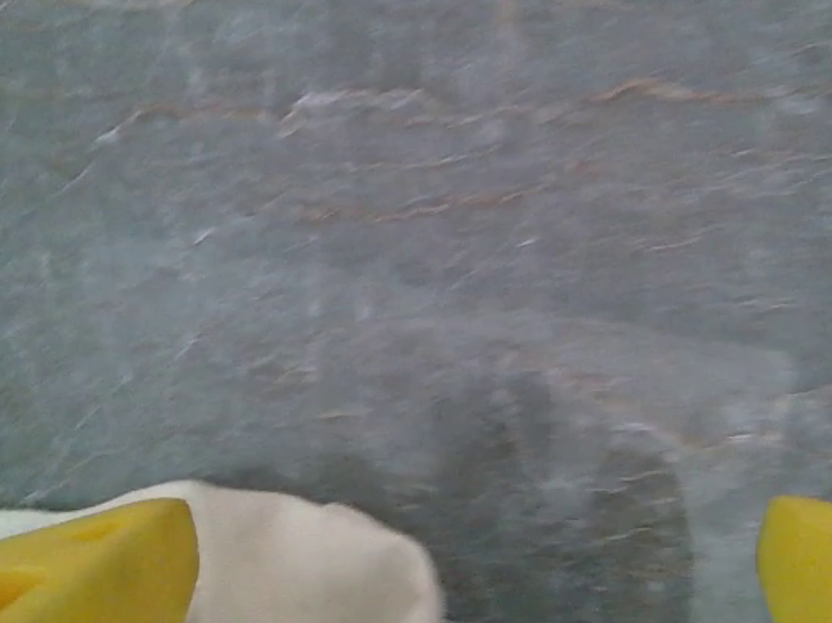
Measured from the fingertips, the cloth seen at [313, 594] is 6.7 centimetres away.
